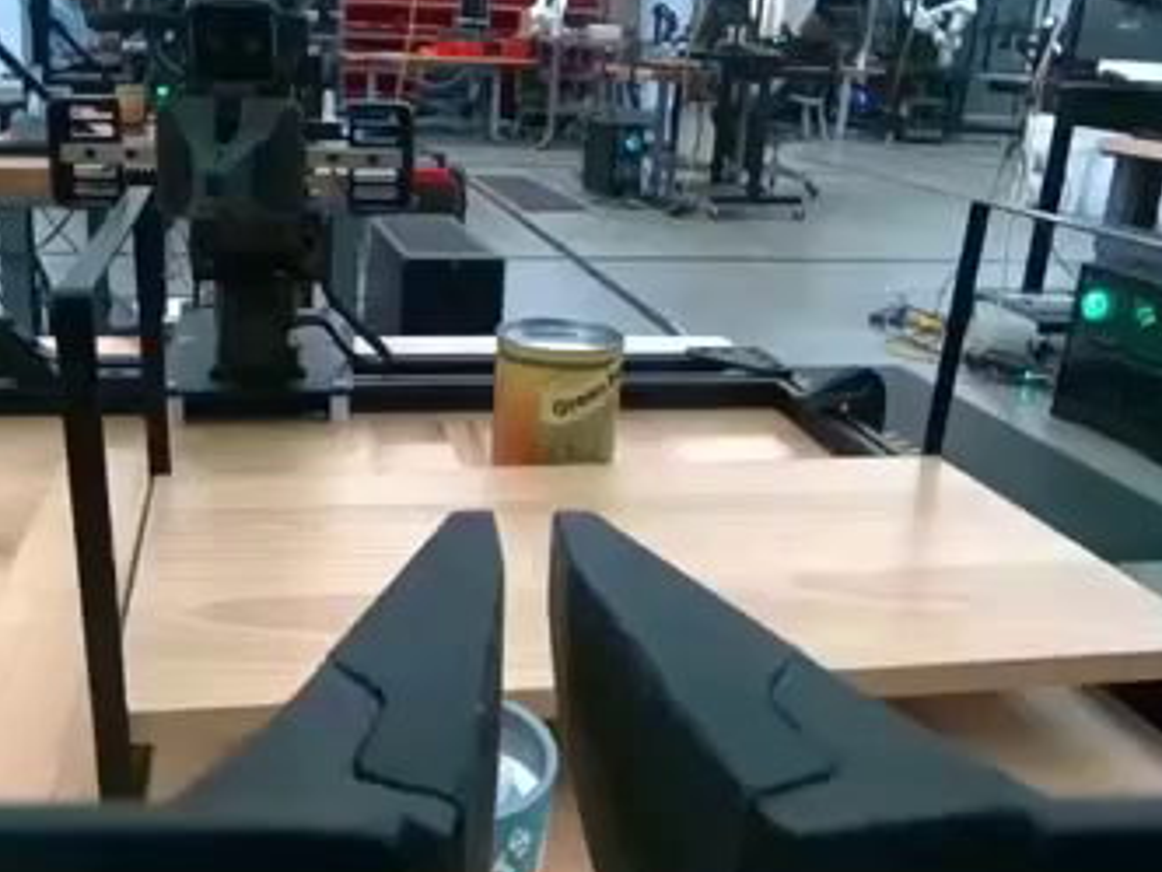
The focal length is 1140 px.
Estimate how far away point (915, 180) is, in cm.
529.6
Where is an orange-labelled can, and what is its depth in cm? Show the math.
Pixel: (558, 372)
Edges: (495, 392), (617, 392)
Span in the image = 617 - 495 = 122 px
True span ≈ 6.3 cm
Distance from the camera = focal length × true span / span in the image = 1140 × 6.3 / 122 = 58.9 cm
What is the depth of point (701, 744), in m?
0.070
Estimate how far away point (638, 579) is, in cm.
8.7
